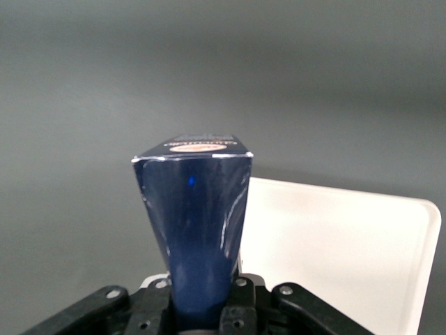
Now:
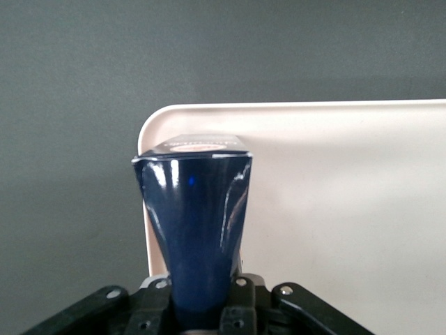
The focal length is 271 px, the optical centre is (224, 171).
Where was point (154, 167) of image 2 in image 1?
moved
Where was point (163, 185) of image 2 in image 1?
moved
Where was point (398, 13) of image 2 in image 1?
[336, 141]
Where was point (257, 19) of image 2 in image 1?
[270, 132]
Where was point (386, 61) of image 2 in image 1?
[329, 162]
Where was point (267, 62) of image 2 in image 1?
[272, 153]
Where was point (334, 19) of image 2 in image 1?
[306, 139]
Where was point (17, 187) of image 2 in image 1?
[120, 201]
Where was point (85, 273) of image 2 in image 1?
[150, 257]
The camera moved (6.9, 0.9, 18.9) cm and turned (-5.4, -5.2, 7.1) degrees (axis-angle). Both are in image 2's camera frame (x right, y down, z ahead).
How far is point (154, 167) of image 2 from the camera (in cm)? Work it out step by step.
Match in image 1: it moved, so can't triangulate
Depth ~ 9.6 cm
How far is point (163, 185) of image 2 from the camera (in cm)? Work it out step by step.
Match in image 1: it moved, so can't triangulate
Depth ~ 9.6 cm
